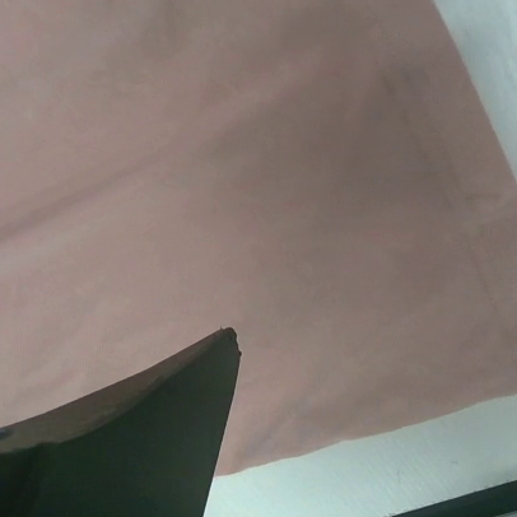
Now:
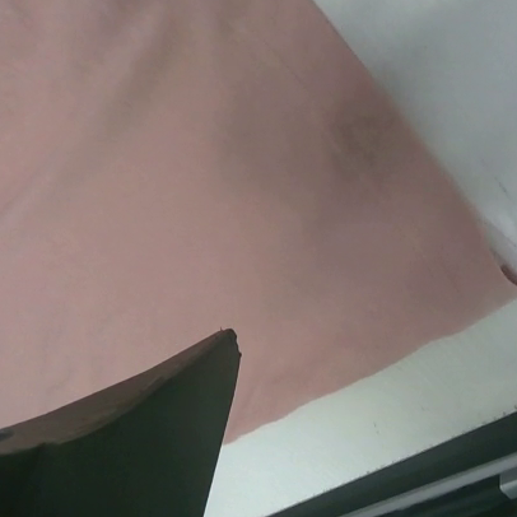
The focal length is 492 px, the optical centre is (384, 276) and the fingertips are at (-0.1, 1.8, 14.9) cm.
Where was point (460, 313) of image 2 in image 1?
out of view
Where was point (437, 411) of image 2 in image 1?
[465, 466]
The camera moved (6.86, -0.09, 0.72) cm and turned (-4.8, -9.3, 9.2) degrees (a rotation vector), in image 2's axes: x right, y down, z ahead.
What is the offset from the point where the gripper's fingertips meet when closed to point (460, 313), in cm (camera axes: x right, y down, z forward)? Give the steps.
Same point in image 1: out of view, so can't triangulate
Depth by eye ≈ 20.1 cm
Right of the camera = (x - centre x) · depth / focal length = (460 - 384) · 20.1 / 492 = 3.1 cm
Down from the camera = (y - centre y) · depth / focal length = (313 - 276) · 20.1 / 492 = 1.5 cm
Offset = (right, down, depth) - fingertips = (3.1, 1.5, 20.1) - (-0.1, 1.8, 14.9) = (3.2, -0.3, 5.2) cm
Between the fingers? no
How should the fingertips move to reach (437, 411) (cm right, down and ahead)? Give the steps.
Same point in image 1: (465, 466)
Lens distortion: small
Corrected for the turn = (465, 466) rotated by (4.8, 9.3, -9.2) degrees = (573, 406)
Parallax in x = 573 - 437 = 136 px
Pixels from centre = 573 - 384 = 189 px
Depth = (focal length · move right - pixels from centre · move ahead) / parallax = (492 · 6.86 - 189 · 0.72) / 136 = (3375.12 - 136.08) / 136 = 3239.04 / 136 = 23.8 cm
Right of the camera = (x - centre x) · depth / focal length = (437 - 384) · 23.8 / 492 = 2.6 cm
Down from the camera = (y - centre y) · depth / focal length = (411 - 276) · 23.8 / 492 = 6.5 cm
Offset = (right, down, depth) - fingertips = (2.6, 6.5, 23.8) - (-0.1, 1.8, 14.9) = (2.7, 4.7, 8.9) cm
Between the fingers? no
